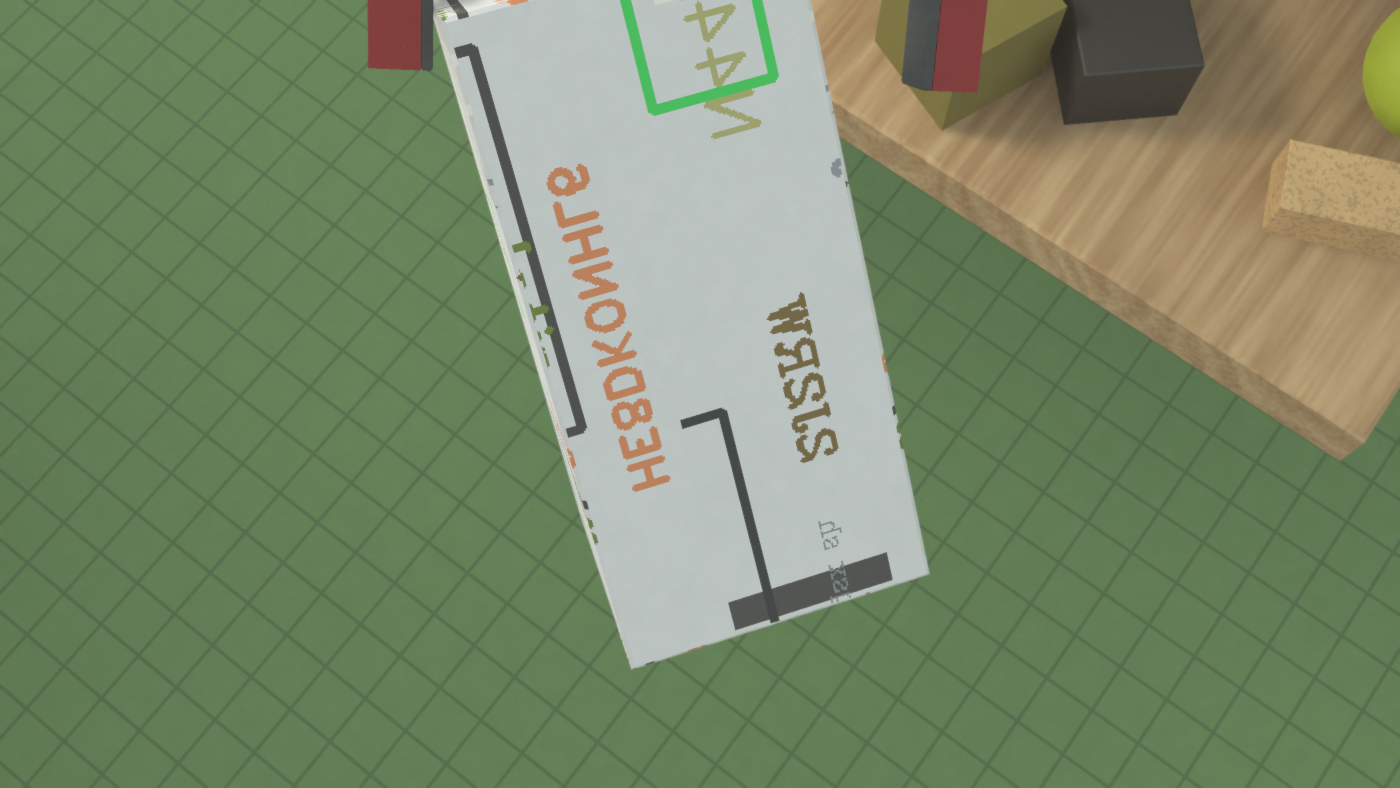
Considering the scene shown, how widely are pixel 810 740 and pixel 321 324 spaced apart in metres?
0.619

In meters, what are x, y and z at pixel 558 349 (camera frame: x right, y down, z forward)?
(-0.025, -0.008, 0.267)

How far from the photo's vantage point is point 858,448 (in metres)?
0.285

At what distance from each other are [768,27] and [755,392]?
0.216 ft

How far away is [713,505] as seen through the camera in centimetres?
28.2

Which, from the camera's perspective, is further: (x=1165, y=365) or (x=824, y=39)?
(x=1165, y=365)

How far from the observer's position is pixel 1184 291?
0.631m

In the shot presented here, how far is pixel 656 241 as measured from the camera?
26.4 cm

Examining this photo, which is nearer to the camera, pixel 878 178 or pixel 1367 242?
pixel 1367 242

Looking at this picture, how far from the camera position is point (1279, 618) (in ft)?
4.470

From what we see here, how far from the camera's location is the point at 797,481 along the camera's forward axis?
28.4 cm

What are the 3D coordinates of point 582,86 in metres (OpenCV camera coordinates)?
(-0.020, -0.052, 0.254)

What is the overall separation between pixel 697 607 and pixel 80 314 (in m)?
1.346

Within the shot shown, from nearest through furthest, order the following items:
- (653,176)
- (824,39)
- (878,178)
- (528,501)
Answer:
(653,176)
(824,39)
(528,501)
(878,178)

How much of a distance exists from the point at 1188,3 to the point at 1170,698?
864mm

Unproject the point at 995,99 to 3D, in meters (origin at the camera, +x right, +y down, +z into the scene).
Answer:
(0.130, -0.130, 0.660)

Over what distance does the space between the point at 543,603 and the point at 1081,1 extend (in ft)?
2.904

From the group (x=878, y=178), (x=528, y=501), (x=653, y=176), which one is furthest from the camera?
(x=878, y=178)

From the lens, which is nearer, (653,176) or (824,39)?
(653,176)

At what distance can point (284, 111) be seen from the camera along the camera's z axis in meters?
1.551

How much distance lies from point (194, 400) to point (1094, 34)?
3.493ft

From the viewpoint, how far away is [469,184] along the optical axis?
59.83 inches

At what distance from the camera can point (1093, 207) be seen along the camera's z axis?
2.113 ft
